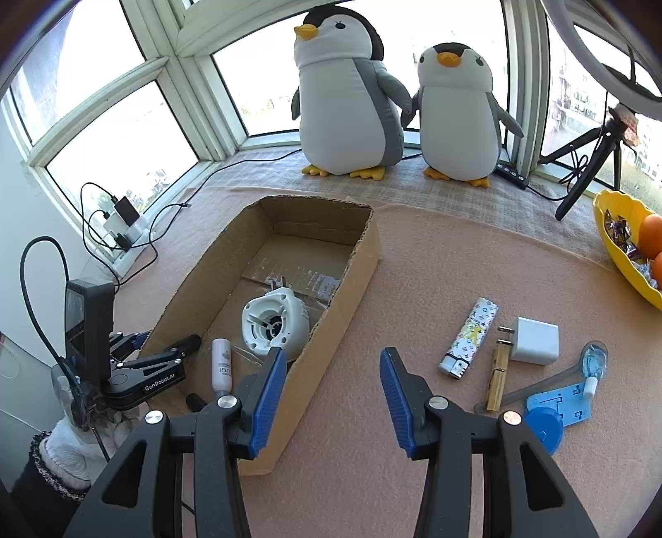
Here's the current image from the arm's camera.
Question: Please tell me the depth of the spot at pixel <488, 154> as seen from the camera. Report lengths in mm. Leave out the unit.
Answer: 269

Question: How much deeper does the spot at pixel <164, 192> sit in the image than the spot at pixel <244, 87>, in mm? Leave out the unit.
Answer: 78

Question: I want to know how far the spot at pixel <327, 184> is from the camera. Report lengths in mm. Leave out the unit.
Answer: 396

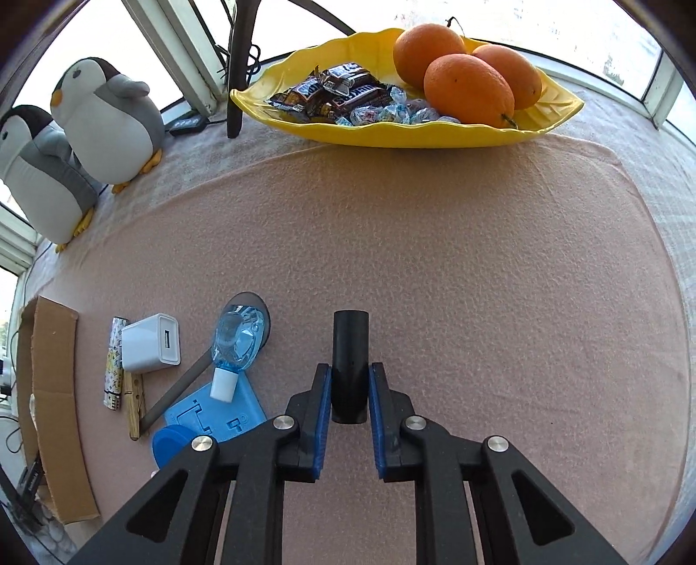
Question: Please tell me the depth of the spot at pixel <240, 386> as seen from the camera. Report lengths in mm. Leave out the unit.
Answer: 139

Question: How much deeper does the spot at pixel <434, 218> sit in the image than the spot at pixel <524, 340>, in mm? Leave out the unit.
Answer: 30

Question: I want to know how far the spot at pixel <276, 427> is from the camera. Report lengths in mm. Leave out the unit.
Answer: 76

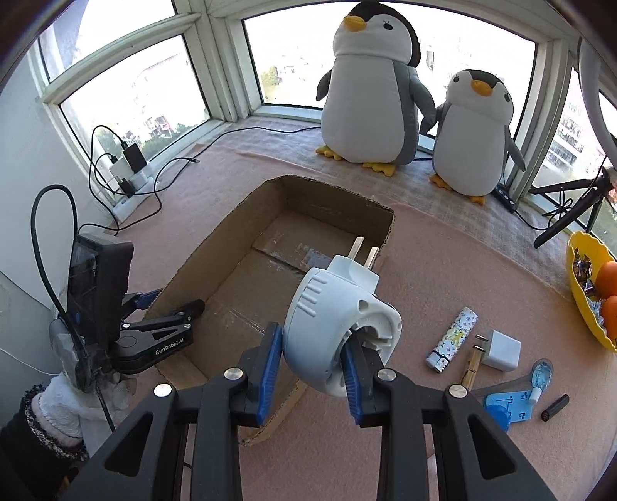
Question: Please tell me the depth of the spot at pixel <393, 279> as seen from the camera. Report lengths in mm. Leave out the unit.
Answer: 264

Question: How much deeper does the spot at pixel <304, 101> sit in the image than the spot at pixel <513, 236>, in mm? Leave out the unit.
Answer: 228

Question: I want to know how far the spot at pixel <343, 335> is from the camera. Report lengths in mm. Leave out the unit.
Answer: 97

